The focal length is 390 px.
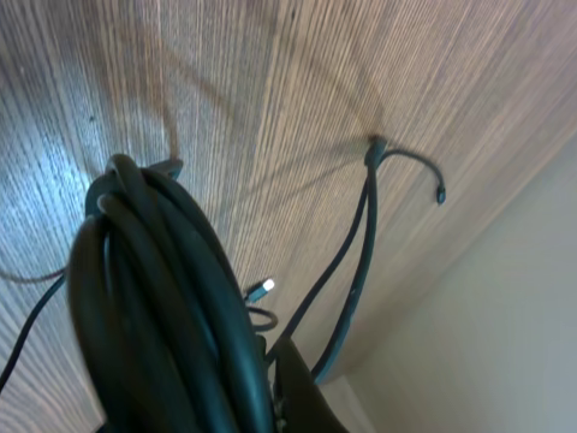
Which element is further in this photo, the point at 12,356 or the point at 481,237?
the point at 481,237

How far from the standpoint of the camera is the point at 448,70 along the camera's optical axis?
22.8 centimetres

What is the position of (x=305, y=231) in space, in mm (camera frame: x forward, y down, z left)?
(293, 11, -13)

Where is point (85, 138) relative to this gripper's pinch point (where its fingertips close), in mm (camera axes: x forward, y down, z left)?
(52, -64, 74)

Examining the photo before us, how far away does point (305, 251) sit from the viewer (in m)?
0.319

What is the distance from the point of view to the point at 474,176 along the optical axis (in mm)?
371

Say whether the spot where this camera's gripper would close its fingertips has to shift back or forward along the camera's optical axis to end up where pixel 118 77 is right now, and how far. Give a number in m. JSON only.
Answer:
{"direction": "forward", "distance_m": 0.040}

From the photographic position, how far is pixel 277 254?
11.71 inches

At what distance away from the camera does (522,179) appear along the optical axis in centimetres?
45.0

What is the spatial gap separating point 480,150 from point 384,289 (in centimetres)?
24.3

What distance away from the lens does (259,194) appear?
229 mm

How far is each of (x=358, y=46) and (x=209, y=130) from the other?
7.9 centimetres

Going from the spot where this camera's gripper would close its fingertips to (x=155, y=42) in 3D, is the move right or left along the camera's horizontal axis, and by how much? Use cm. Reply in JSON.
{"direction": "left", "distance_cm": 4.1}

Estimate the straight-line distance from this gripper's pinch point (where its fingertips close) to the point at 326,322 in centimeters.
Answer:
43.8

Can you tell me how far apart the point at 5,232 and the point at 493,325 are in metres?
0.609

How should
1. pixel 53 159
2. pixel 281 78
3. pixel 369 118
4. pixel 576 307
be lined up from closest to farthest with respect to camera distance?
pixel 53 159
pixel 281 78
pixel 369 118
pixel 576 307

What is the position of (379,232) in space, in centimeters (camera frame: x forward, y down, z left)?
(36.2, 1.5, -8.3)

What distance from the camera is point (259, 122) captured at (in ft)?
0.608

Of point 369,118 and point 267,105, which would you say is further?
point 369,118

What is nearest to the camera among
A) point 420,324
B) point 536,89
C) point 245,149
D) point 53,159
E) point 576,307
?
point 53,159

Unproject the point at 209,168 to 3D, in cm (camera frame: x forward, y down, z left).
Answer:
(19.3, -2.4, 3.9)

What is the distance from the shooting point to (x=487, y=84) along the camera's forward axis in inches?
10.21

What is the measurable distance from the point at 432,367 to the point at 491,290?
21.9 cm

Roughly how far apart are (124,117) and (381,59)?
12.5cm

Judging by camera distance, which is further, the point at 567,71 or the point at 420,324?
the point at 420,324

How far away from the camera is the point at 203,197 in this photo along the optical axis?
0.206 meters

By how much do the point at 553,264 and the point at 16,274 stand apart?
0.544 m
